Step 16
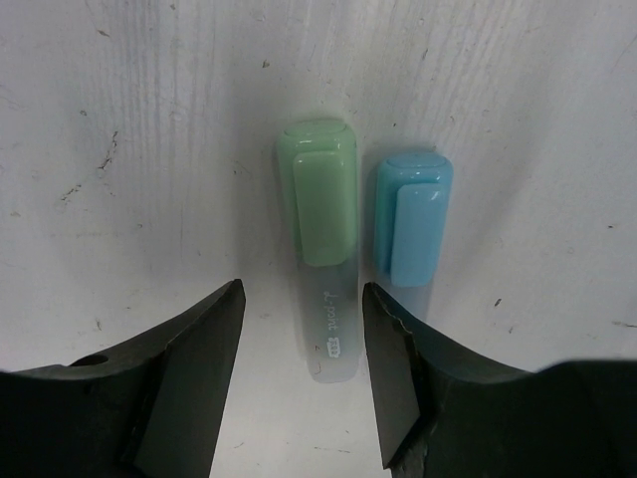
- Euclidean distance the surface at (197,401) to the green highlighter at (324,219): 6.2 cm
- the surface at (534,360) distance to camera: 19.5 cm
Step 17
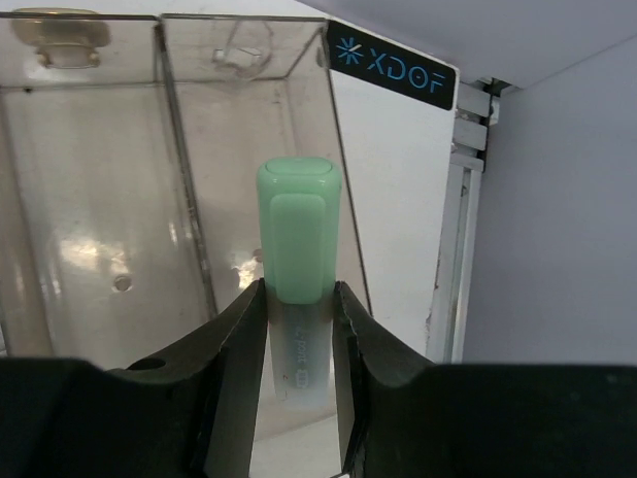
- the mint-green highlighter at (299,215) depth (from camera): 11.5 cm
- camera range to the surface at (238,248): 24.1 cm
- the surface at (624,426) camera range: 3.0 cm
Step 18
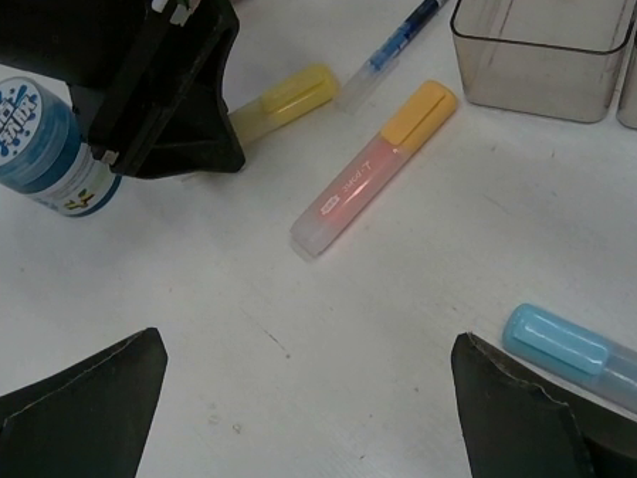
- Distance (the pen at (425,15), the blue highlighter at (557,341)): 20.8 cm
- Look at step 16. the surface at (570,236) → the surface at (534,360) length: 7.8 cm
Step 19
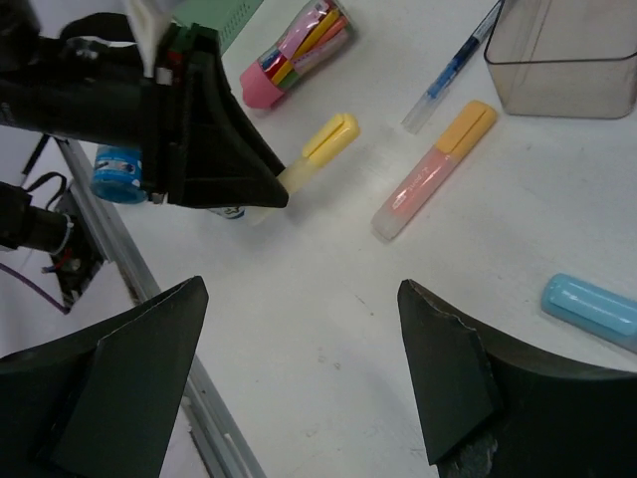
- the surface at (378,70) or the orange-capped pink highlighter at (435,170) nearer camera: the orange-capped pink highlighter at (435,170)
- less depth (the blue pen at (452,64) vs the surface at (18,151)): the blue pen at (452,64)
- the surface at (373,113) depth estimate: 34.2 cm
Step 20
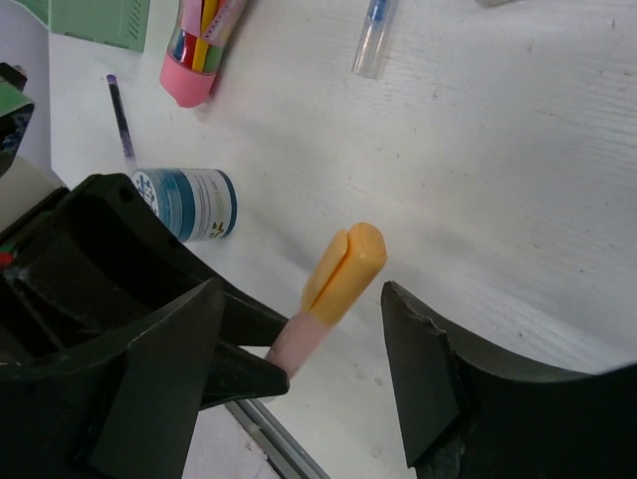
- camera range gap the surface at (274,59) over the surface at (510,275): 9.7 cm
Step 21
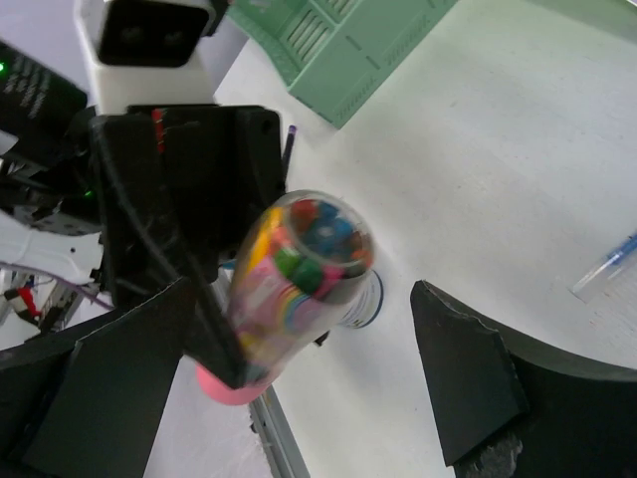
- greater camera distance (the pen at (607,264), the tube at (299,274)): the pen
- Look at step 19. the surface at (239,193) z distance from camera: 27.8 cm
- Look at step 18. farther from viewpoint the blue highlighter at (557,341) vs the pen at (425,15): the pen
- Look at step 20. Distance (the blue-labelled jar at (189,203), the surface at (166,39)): 20.1 cm
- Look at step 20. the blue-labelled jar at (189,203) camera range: 31.2 cm
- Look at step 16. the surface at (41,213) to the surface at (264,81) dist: 9.2 cm
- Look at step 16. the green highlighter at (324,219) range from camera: 12.1 cm
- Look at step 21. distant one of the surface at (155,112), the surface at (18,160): the surface at (18,160)
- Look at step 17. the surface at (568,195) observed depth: 28.6 cm
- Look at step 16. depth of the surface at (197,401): 9.3 cm
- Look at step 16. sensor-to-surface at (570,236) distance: 14.9 cm
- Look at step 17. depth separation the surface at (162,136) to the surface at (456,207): 9.7 cm
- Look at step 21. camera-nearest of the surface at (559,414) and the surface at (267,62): the surface at (559,414)
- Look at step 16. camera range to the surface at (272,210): 13.8 cm
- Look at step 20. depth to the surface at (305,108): 27.5 cm
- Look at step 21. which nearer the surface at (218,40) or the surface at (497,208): the surface at (497,208)
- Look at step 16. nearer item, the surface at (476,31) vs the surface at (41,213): the surface at (476,31)
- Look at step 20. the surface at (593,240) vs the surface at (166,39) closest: the surface at (593,240)
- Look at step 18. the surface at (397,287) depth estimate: 29.4 cm
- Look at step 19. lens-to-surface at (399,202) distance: 29.0 cm
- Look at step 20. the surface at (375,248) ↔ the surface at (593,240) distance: 10.2 cm
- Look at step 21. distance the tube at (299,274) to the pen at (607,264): 24.1 cm
